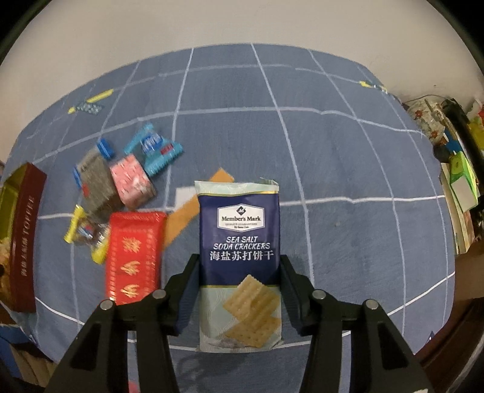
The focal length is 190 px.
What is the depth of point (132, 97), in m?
0.226
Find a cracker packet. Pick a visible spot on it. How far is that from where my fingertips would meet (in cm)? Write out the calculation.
Where the fingertips would meet: pixel (240, 260), depth ≈ 12.9 cm
Cracker packet: pixel (239, 214), depth ≈ 11.8 cm
Ahead = object depth - fingertip depth = 11.8 - 12.9 = -1.1 cm
Right of the fingertips ≈ -0.1 cm
Down from the fingertips ≈ -3.3 cm
Straight-line distance = √(ahead² + right² + down²) = √((-1.1)² + (-0.1)² + (-3.3)²) = 3.5 cm
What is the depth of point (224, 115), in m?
0.200
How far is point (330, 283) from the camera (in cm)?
13.7
